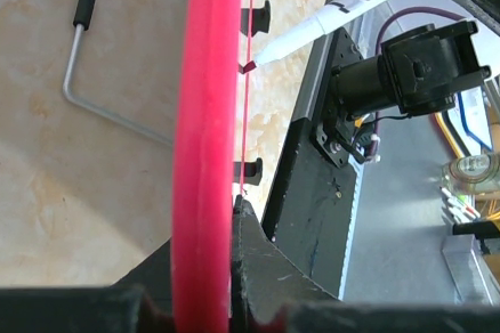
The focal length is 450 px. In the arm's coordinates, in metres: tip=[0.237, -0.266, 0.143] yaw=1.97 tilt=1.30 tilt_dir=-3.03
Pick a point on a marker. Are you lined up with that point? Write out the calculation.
Marker: at (352, 2)
Where the gripper would land if it went straight down: (40, 244)
Error right in the picture ~ 0.034 m
Error up in the picture ~ 0.080 m
Picture right, in the arm's axes = (cos(yaw), sin(yaw)) = (cos(1.97), sin(1.97)) = (-0.389, 0.921)
Picture up, in the arm's axes = (-sin(yaw), cos(yaw)) = (-0.921, -0.389)
Move = error right * picture right + error up * picture up = 0.034 * (-0.389, 0.921) + 0.080 * (-0.921, -0.389) = (-0.087, 0.000) m
New position = tip + move = (0.237, -0.266) + (-0.087, 0.000) = (0.150, -0.266) m
Distance to move = sqrt((-0.087)**2 + 0.000**2) = 0.087 m
Lined up (within 0.02 m)? 0.087 >= 0.02, so no
